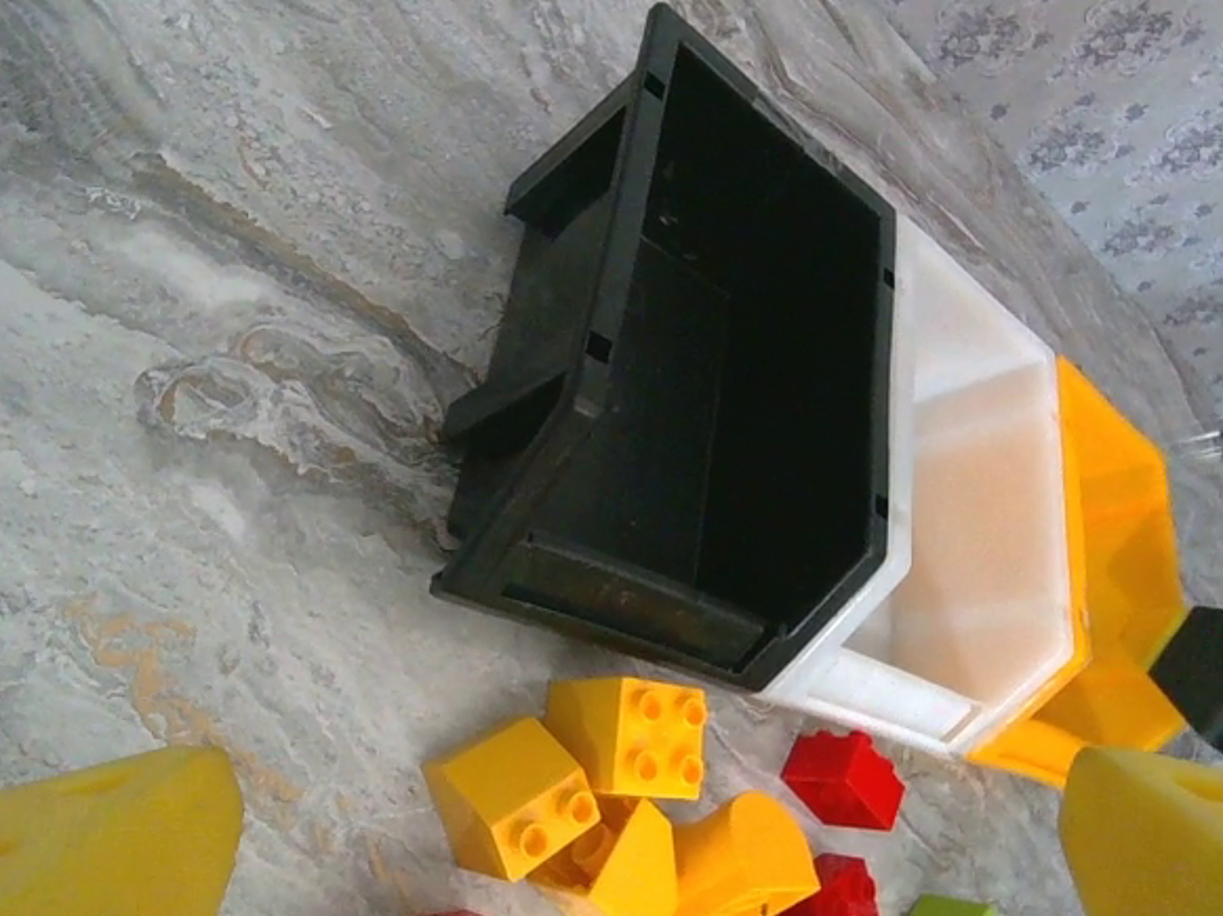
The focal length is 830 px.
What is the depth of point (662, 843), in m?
0.24
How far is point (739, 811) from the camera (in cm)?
24.5
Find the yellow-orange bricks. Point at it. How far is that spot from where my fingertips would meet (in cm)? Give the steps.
Where the fingertips would meet: at (649, 794), depth ≈ 9.3 cm
Yellow-orange bricks: at (628, 738), depth ≈ 22.8 cm
Forward = object depth - fingertip depth = 22.8 - 9.3 = 13.5 cm
Right of the fingertips ≈ -0.4 cm
Down from the fingertips ≈ 3.5 cm
Total distance = sqrt(forward^2 + right^2 + down^2) = sqrt(13.5^2 + (-0.4)^2 + 3.5^2) = 14.0 cm
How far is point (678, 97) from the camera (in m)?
0.28
